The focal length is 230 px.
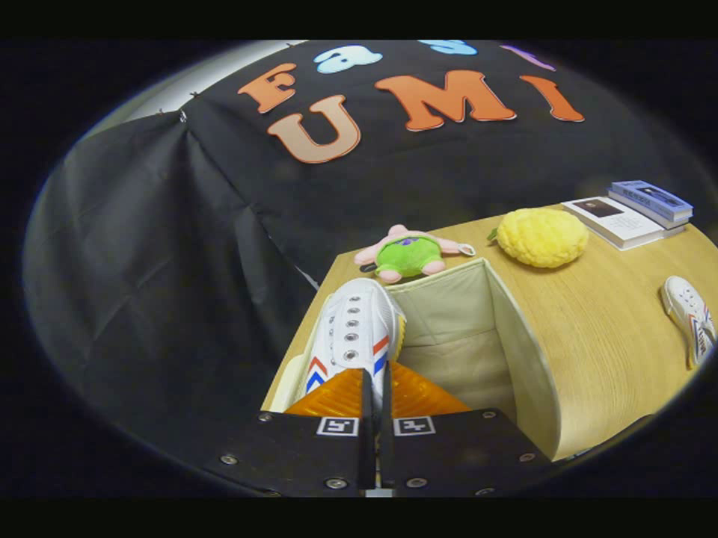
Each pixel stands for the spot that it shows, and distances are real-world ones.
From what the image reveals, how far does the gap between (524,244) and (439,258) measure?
17.3 centimetres

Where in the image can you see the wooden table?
[611, 351]

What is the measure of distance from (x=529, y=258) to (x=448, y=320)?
200 mm

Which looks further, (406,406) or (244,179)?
(244,179)

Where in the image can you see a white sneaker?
(354, 329)

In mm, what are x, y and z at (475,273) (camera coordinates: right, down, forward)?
(132, 5, 233)

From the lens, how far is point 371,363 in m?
0.131

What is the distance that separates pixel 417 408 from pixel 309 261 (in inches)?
31.88

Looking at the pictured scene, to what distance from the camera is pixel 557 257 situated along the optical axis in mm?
269

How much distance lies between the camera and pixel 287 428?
0.064m

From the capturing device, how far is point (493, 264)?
0.396 m

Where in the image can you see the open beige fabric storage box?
[512, 336]

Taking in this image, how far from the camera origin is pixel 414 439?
0.190ft

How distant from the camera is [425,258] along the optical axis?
0.425 metres

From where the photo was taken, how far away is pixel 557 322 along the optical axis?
222 mm

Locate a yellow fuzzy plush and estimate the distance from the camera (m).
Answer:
[542,237], 0.288 m

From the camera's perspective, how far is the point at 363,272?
54.8cm

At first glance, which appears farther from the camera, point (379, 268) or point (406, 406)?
point (379, 268)

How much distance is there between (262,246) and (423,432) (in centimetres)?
80.2

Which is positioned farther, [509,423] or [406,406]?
[406,406]

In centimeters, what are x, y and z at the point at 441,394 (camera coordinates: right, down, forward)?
(4.0, 6.2, 9.3)
